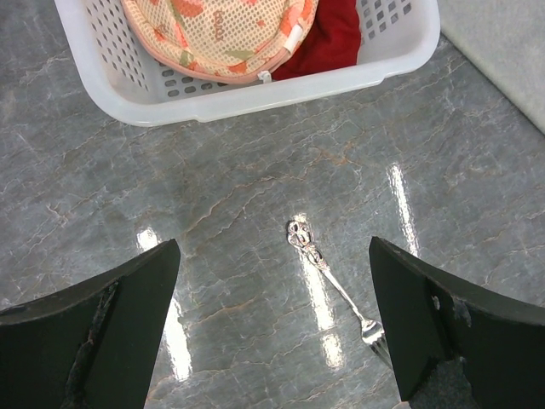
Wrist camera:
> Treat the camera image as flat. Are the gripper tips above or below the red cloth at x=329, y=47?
below
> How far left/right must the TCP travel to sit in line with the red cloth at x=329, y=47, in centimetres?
4.9 centimetres to the right
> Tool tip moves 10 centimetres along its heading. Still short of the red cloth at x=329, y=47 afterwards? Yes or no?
yes
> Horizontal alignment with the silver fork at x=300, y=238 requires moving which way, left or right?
right
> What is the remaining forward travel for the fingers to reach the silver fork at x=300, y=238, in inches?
~4.4 inches
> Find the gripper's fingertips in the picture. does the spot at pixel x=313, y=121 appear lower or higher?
higher
